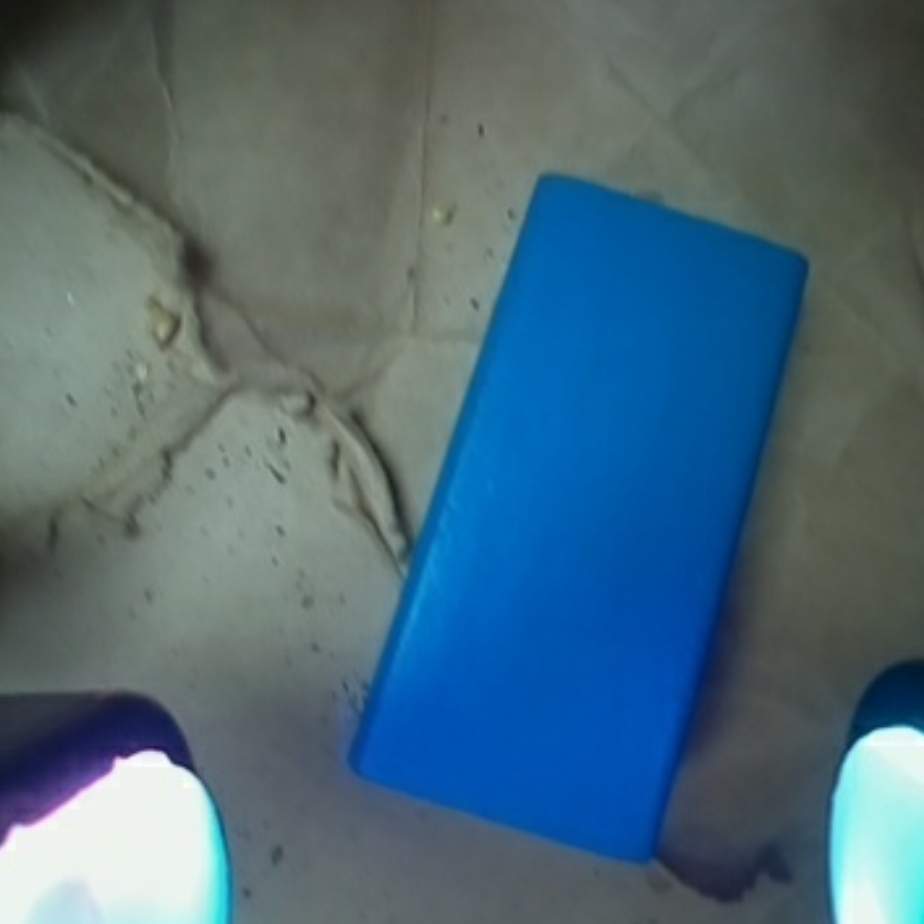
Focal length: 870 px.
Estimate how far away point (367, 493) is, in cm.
11.2
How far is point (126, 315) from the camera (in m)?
0.115
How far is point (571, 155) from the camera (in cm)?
12.0
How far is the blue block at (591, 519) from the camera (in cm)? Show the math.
Physical span ≈ 7.3 cm
Edges: (496, 821), (686, 219)
Apparent span = sqrt((686 - 496)^2 + (821 - 219)^2) = 631 px
Depth = focal length * physical span / apparent span = 870 * 7.3 / 631 = 10.1 cm
